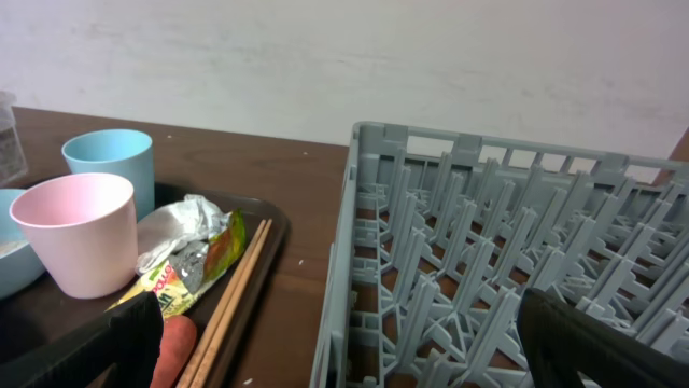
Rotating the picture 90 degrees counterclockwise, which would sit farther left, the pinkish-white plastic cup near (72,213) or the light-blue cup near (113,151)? the light-blue cup
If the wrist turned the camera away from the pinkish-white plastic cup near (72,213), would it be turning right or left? right
